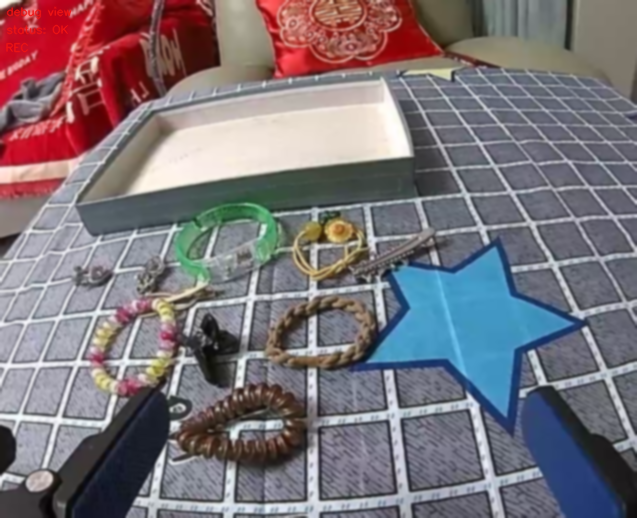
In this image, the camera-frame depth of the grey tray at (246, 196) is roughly 31 centimetres.
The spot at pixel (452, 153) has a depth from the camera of 36 centimetres.
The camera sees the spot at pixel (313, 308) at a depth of 24 centimetres.
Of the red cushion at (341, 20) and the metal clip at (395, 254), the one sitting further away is the red cushion.
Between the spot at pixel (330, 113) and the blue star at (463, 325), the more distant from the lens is the spot at pixel (330, 113).
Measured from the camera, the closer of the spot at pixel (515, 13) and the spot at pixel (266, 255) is the spot at pixel (266, 255).
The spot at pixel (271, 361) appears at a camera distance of 22 centimetres.
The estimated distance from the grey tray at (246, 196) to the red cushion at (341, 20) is 81 centimetres.
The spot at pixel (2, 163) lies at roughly 101 centimetres from the camera.
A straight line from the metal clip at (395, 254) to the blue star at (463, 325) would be 7 centimetres long.
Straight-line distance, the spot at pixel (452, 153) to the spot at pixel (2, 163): 132 centimetres.
